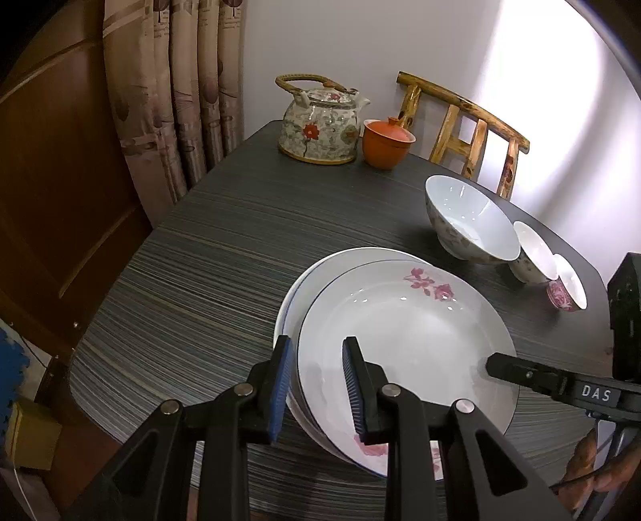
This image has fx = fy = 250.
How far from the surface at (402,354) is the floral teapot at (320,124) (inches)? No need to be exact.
13 in

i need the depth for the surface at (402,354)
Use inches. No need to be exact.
7 in

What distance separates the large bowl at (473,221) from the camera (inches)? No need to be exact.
12 in

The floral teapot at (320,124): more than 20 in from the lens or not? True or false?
False

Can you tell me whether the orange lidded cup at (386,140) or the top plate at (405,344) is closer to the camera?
The top plate

